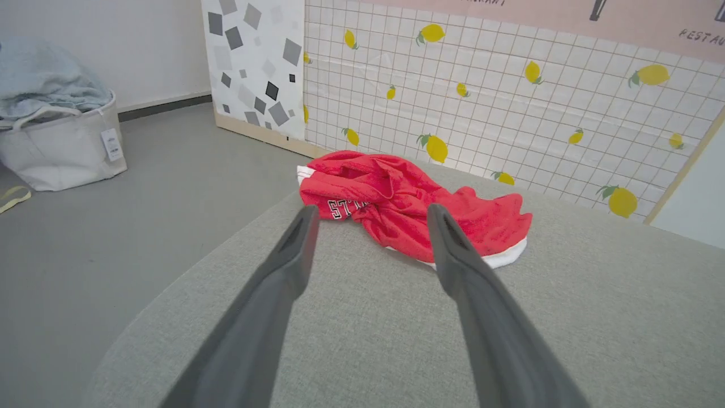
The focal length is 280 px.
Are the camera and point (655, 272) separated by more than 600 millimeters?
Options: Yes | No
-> No
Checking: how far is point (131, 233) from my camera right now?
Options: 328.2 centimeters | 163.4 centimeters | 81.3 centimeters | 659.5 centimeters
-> 81.3 centimeters
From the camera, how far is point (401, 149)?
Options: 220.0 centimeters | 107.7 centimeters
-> 107.7 centimeters
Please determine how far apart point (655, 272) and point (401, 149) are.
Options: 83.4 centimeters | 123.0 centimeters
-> 83.4 centimeters
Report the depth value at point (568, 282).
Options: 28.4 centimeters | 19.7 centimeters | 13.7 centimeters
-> 28.4 centimeters
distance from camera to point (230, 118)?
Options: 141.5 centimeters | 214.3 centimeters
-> 141.5 centimeters
